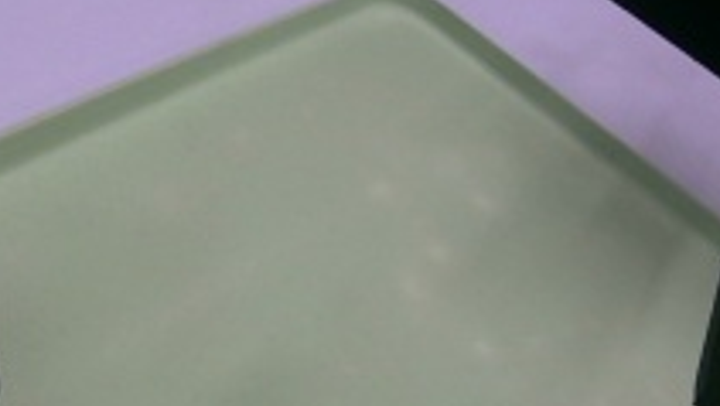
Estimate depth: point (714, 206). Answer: approx. 426 mm
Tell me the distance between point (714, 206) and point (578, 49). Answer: approx. 129 mm
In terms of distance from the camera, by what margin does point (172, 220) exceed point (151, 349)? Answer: approx. 35 mm
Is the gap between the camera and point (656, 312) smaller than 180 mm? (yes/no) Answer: no
